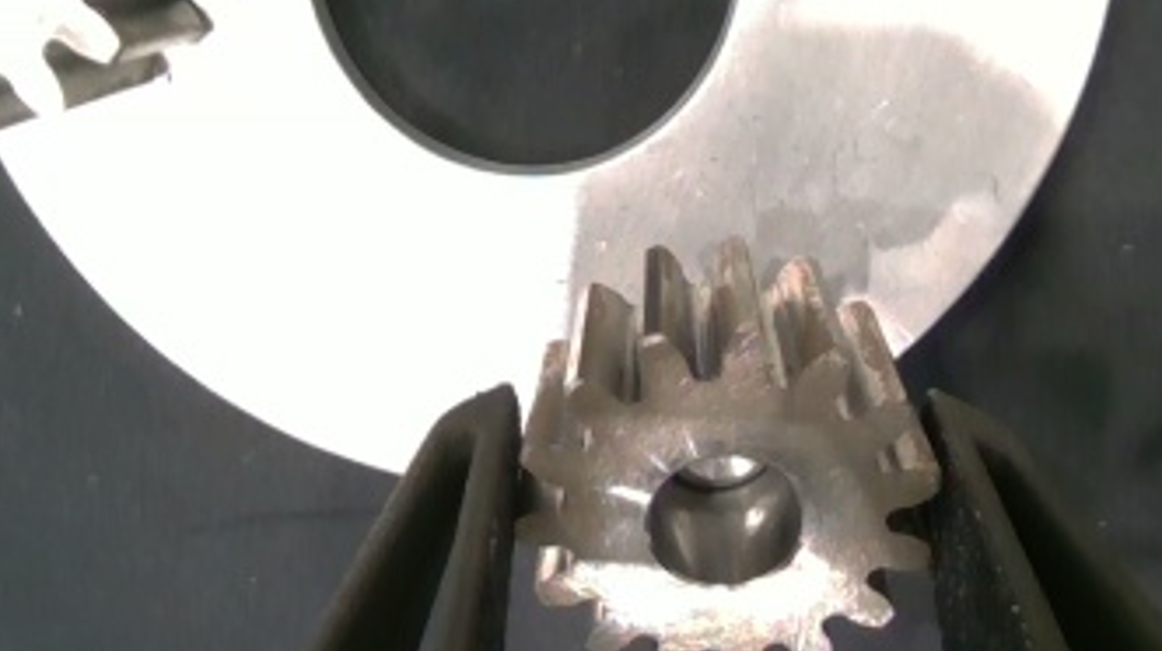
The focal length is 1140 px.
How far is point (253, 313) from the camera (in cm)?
15.2
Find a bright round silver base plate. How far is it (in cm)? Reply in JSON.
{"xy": [344, 267], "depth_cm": 15.0}
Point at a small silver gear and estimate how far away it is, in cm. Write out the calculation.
Position in the image: (785, 488)
Edge pixels: (526, 463), (932, 463)
Span in pixels = 932 - 526 = 406 px
Actual span ≈ 3.8 cm
Distance = focal length * actual span / span in pixels = 1140 * 3.8 / 406 = 10.7 cm
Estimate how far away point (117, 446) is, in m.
0.166
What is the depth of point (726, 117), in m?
0.145
